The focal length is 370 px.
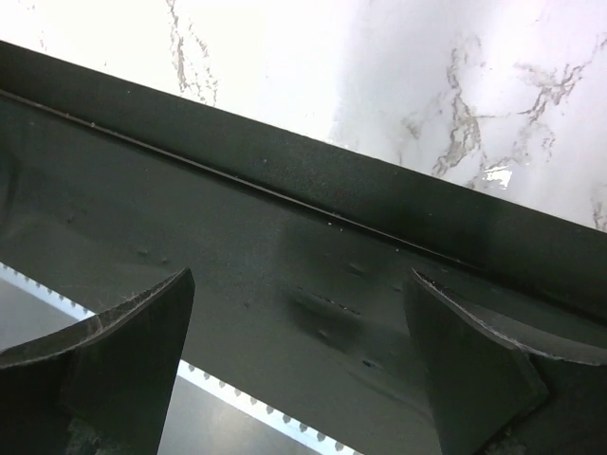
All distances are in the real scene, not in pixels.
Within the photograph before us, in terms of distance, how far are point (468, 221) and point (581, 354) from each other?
0.106 metres

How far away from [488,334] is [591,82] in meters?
0.121

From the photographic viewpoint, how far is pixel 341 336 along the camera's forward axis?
19.5 cm

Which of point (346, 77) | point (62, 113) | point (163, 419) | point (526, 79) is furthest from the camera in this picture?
point (62, 113)

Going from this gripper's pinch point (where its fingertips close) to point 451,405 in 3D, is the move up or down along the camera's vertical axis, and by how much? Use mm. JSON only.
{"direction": "down", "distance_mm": 28}

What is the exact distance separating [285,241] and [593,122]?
142 millimetres

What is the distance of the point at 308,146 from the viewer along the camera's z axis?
7.29 inches

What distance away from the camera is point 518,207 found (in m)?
0.159

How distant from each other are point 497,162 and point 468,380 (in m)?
0.103

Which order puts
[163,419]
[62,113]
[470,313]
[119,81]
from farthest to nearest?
[62,113] > [119,81] > [163,419] > [470,313]

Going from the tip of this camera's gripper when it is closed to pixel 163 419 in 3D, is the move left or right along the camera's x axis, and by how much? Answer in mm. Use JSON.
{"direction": "left", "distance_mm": 42}

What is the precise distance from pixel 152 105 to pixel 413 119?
0.145 m

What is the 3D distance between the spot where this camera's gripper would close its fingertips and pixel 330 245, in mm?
45

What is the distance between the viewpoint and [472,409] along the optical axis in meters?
0.089

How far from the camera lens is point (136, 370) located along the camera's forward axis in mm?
98

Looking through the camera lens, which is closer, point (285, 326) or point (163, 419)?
point (163, 419)

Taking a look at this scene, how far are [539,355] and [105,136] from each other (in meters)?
0.242

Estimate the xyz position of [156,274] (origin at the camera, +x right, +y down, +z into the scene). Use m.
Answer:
(-0.089, 0.028, 0.227)

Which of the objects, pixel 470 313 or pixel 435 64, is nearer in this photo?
pixel 470 313

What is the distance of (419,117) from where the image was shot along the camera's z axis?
6.48 inches

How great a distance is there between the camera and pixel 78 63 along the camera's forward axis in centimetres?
22.2

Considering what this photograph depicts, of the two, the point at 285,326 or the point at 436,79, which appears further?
the point at 285,326

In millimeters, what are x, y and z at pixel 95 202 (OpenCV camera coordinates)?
(-131, -16, 234)

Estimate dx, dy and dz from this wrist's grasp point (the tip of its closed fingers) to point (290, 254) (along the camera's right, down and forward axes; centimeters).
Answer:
(-0.4, -0.7, 4.8)

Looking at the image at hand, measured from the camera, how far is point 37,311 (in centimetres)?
27.2

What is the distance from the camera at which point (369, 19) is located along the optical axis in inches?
6.44

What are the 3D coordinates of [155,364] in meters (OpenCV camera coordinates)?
(-0.044, 0.041, 0.110)
